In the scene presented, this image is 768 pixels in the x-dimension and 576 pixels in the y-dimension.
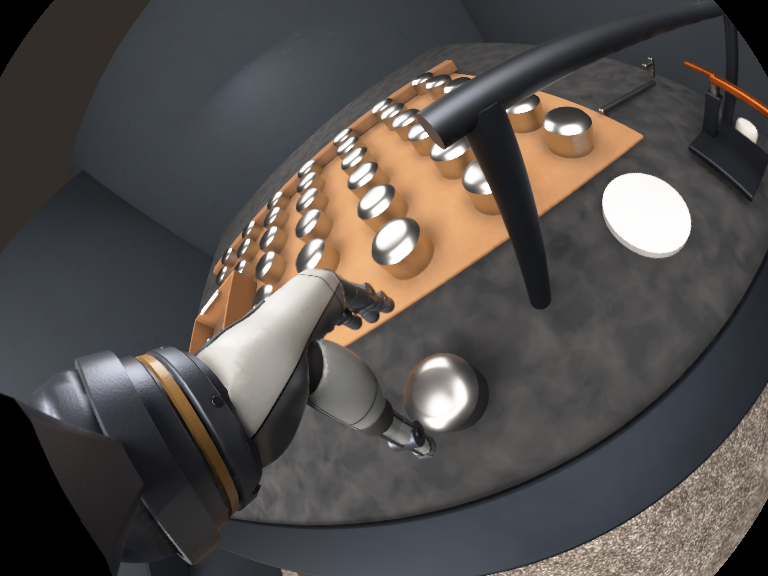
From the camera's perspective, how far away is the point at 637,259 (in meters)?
0.214

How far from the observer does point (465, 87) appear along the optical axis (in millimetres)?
98

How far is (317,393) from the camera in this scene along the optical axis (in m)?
0.092

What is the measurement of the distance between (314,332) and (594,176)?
0.434 metres

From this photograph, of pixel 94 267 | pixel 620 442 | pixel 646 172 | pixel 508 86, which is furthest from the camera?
pixel 94 267

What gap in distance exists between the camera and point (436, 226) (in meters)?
0.424

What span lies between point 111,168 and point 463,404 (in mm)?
2668

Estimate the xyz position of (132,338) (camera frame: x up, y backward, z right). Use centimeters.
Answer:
(-31.4, -109.2, -156.6)

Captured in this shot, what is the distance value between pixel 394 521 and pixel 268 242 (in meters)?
0.733

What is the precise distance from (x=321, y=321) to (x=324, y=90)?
1913 mm

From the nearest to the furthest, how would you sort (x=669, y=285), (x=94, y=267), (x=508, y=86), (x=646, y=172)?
(x=508, y=86)
(x=669, y=285)
(x=646, y=172)
(x=94, y=267)

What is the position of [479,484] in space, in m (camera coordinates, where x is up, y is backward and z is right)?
(-0.217, -0.222, 0.106)

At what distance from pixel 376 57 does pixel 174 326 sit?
231.4 cm

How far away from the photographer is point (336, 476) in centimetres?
32.5

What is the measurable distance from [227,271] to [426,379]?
957 millimetres

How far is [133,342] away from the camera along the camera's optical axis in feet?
3.565

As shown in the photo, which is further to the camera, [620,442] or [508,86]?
[620,442]

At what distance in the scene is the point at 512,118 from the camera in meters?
0.382

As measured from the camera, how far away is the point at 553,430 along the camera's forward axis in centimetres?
20.7

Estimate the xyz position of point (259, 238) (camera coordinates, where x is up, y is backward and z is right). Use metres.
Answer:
(0.198, -0.964, -0.498)

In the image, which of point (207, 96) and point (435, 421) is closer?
point (435, 421)

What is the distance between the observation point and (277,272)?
656 millimetres
